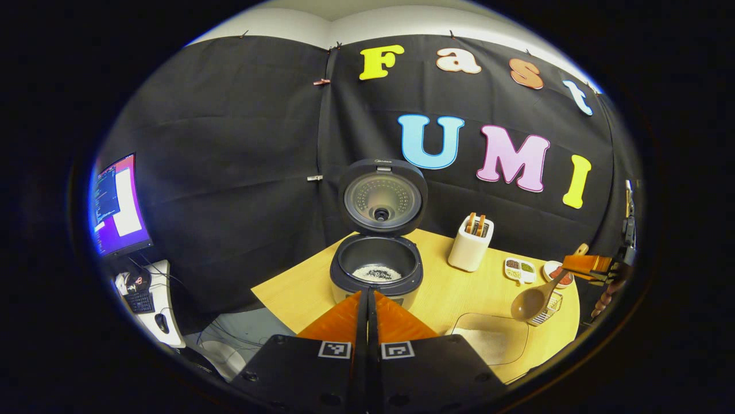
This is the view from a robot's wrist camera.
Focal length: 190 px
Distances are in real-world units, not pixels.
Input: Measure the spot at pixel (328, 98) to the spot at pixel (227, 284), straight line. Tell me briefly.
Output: Close to 137.6cm.
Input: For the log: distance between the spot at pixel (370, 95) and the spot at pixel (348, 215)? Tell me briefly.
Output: I'd say 83.3cm.
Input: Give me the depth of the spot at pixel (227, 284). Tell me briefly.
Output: That's 68.9cm.
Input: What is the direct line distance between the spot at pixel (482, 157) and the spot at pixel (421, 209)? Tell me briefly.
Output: Estimated: 52.2cm.
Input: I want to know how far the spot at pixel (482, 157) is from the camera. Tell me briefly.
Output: Approximately 70.8cm.
